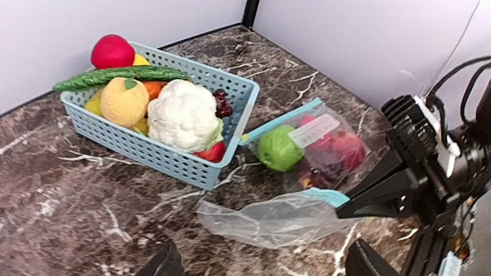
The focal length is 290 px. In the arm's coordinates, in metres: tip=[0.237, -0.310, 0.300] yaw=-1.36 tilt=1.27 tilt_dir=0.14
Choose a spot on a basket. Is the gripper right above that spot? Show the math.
Basket: pixel (196, 171)
Where the gripper would land: below the image
Offset right in the image ≈ -0.045 m
Offset up in the image ≈ 0.202 m
Image right, in the arm's axes = (cos(yaw), sin(yaw)) = (cos(-1.36), sin(-1.36)) = (0.209, -0.978)
Image up, in the arm's axes = (-sin(yaw), cos(yaw)) = (0.978, 0.209)
Move = offset right * image right + offset up * image up = -0.045 * (0.209, -0.978) + 0.202 * (0.978, 0.209) = (0.188, 0.086) m
New position = tip + move = (0.237, -0.310) + (0.188, 0.086) = (0.425, -0.224) m
Distance to move = sqrt(0.188^2 + 0.086^2) = 0.207 m
Lined up (within 0.02 m)? 0.207 >= 0.02, so no
